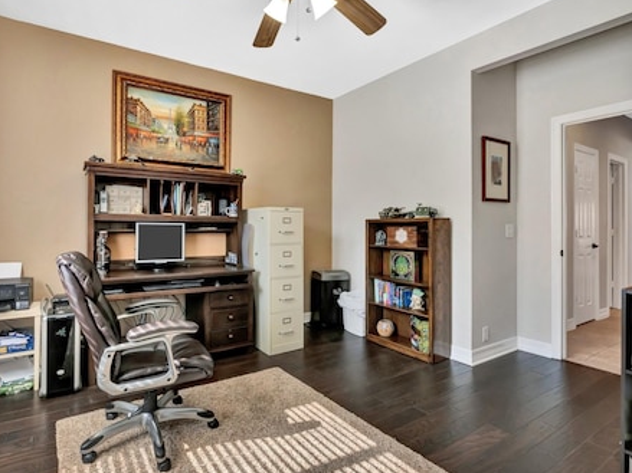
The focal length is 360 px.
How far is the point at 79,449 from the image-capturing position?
170 centimetres

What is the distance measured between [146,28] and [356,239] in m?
3.05

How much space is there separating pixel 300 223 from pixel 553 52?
2.71 metres

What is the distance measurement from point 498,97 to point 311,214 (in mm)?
2227

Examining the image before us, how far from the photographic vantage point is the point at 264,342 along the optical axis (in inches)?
132

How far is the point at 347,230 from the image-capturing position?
4531 mm

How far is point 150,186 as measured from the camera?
126 inches

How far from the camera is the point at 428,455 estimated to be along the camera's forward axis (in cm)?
196

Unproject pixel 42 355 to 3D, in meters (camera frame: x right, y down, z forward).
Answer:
(-1.91, 0.83, 2.21)

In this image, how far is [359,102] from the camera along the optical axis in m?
4.39

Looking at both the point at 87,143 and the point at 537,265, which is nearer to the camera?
the point at 87,143

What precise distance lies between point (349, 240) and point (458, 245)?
1.39 m

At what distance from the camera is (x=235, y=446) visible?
1.85 meters

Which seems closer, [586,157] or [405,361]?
[405,361]

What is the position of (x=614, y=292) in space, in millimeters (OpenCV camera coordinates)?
(3886, 753, 5430)

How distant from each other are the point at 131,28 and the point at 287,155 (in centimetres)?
207

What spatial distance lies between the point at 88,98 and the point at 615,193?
6.55 meters

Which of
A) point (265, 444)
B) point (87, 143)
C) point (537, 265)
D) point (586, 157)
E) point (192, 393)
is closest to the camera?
point (265, 444)

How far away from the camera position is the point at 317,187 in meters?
4.61

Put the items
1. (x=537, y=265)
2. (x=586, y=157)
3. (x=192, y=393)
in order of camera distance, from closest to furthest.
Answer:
1. (x=192, y=393)
2. (x=537, y=265)
3. (x=586, y=157)

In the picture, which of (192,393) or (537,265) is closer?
(192,393)

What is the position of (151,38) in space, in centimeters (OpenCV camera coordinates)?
(-145, -174, 294)

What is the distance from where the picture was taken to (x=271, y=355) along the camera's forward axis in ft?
10.7
